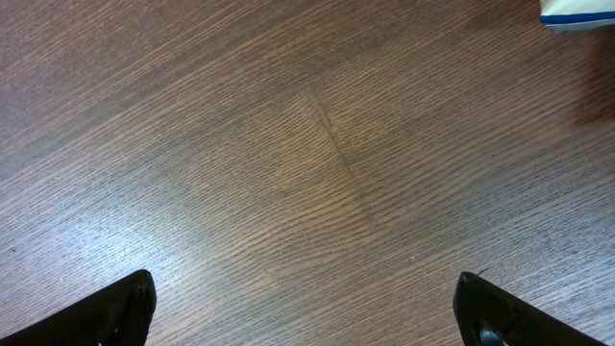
The camera depth at the spot at pixel (377, 258) is 19.4 centimetres.
The estimated depth of the spot at pixel (93, 259) from the camera is 20.8 centimetres.
The camera depth at the spot at pixel (431, 276) is 19.2 centimetres.
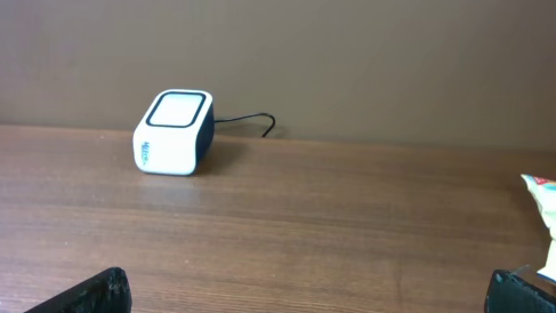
The camera depth at the spot at pixel (53, 35) is 63.0 centimetres.
The estimated depth of the spot at pixel (255, 133) from the camera is 65.6 centimetres.
The camera depth at the spot at pixel (422, 34) is 54.1 centimetres.
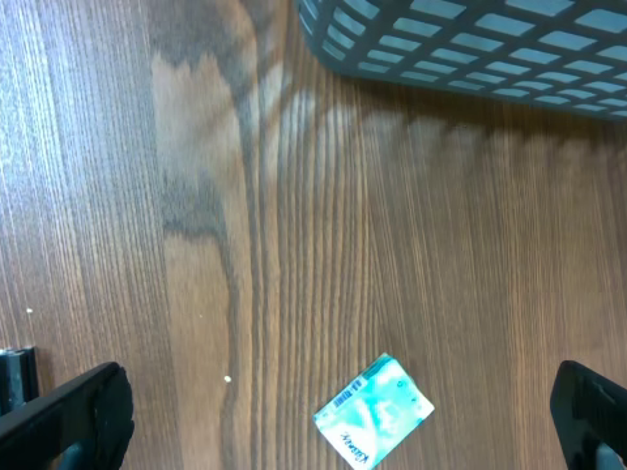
The camera depth at the spot at pixel (214, 327) is 30.9 centimetres.
The estimated depth of the spot at pixel (461, 323) from the camera is 34.6 centimetres.
The camera depth at the spot at pixel (575, 300) is 36.9 centimetres.
